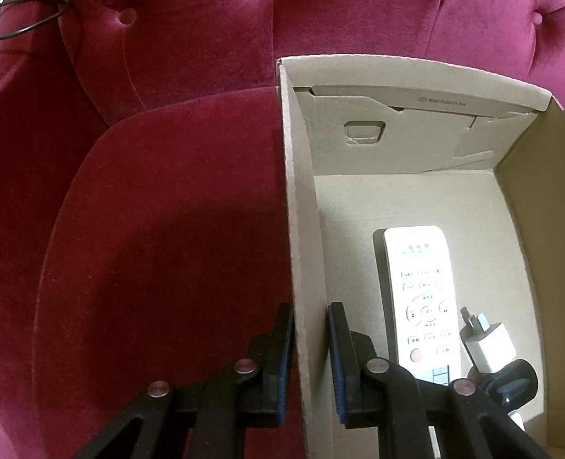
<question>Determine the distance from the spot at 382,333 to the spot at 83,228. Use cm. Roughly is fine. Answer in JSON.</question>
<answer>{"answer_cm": 30}</answer>
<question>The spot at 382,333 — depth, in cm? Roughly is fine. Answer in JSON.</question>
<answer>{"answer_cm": 18}</answer>
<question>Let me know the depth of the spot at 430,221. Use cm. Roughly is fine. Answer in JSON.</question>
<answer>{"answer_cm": 21}</answer>
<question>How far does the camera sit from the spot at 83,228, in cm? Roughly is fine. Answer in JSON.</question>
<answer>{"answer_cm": 25}</answer>
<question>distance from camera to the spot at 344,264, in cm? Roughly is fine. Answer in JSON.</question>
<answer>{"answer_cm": 21}</answer>
